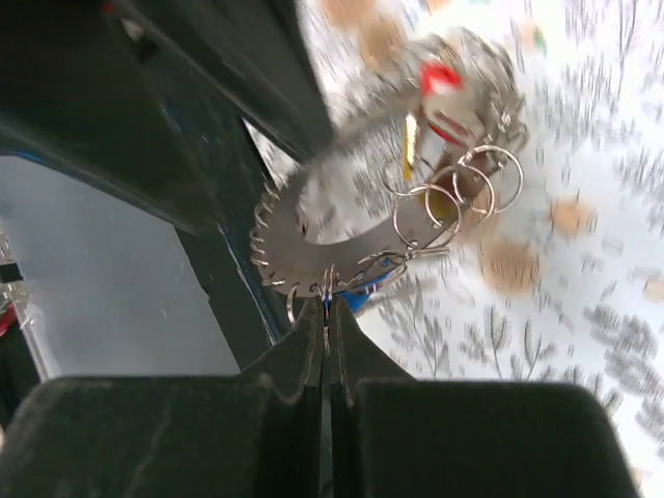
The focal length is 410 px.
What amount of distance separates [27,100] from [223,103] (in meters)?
0.239

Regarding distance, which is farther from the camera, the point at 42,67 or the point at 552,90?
the point at 552,90

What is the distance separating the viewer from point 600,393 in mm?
203

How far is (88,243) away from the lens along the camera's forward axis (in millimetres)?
475

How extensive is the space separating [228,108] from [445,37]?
17.2 centimetres

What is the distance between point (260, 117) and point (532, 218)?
170 mm

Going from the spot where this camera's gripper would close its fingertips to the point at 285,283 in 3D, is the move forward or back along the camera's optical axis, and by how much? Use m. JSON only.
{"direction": "forward", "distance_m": 0.020}

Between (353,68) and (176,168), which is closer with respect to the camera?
(176,168)

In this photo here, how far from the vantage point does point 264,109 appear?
8.4cm

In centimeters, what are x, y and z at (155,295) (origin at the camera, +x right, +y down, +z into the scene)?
(-18.0, 4.2, 41.2)

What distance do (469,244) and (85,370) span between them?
0.535 m

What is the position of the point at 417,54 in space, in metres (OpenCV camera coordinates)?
(0.048, -0.112, 0.228)

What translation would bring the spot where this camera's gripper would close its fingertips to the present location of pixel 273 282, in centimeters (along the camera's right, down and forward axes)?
(-2.4, -0.7, 2.4)

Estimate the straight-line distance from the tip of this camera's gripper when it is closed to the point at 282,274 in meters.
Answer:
0.032

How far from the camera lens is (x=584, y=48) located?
185 mm

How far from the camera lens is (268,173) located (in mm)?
305

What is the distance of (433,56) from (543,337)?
163 mm

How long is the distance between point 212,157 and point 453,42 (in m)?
0.205

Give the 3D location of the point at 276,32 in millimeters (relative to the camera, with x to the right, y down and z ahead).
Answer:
(-12, -47, 87)

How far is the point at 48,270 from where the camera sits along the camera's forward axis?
55.5 centimetres

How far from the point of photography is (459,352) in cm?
24.1

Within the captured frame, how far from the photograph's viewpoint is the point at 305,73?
0.298 ft

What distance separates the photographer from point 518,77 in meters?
0.201

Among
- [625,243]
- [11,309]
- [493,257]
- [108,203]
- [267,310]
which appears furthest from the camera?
[11,309]

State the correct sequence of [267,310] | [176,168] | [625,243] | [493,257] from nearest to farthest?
[176,168]
[625,243]
[493,257]
[267,310]

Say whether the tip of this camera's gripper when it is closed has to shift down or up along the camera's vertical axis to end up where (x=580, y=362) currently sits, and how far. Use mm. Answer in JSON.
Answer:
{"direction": "down", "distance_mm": 37}

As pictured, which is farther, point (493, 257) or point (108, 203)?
point (108, 203)
